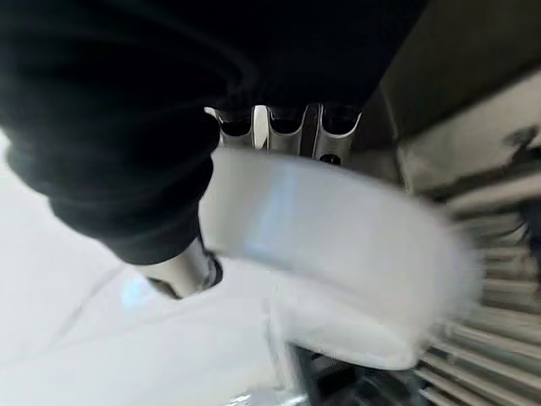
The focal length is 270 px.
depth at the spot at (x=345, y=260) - 102 millimeters
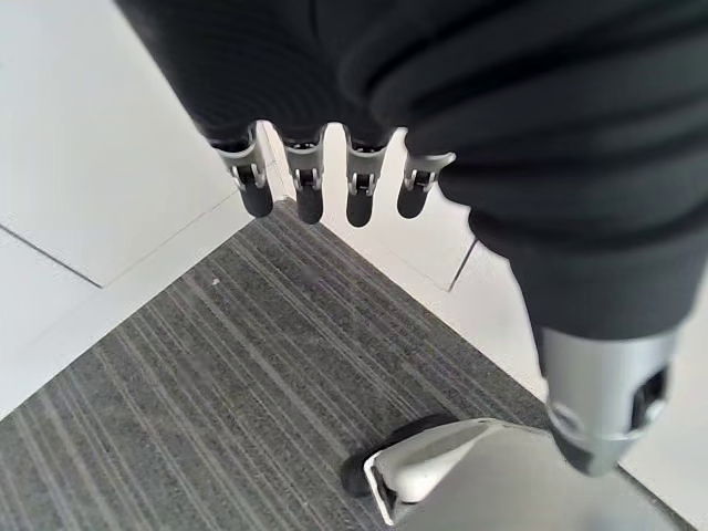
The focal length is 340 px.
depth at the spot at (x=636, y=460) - 441 millimeters
